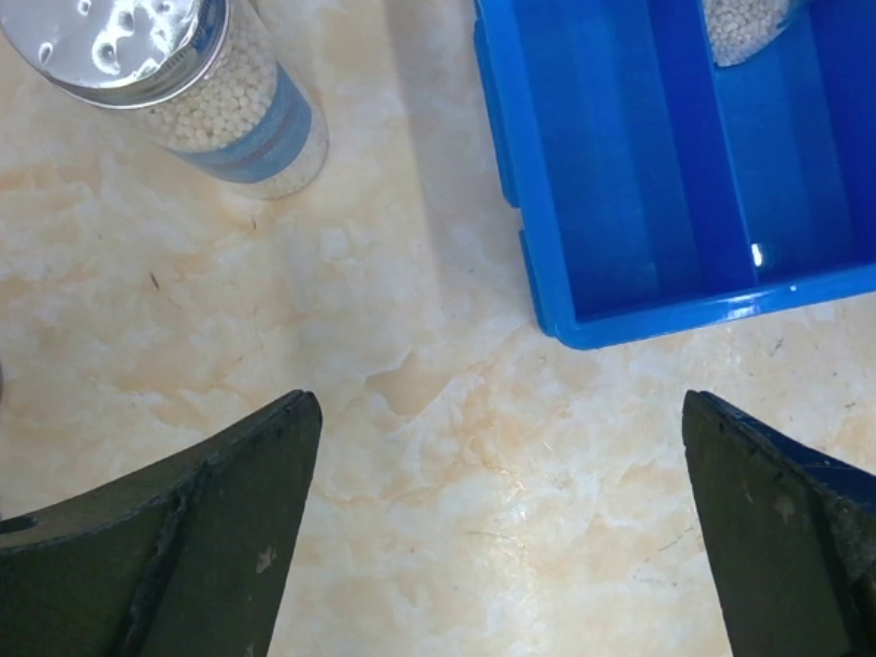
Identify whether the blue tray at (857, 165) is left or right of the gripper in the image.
right

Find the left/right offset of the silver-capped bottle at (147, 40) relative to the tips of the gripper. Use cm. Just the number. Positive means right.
-9.2

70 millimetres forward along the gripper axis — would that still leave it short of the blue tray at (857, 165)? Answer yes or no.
yes

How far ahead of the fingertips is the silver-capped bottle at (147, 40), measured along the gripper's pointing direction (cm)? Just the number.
8.1

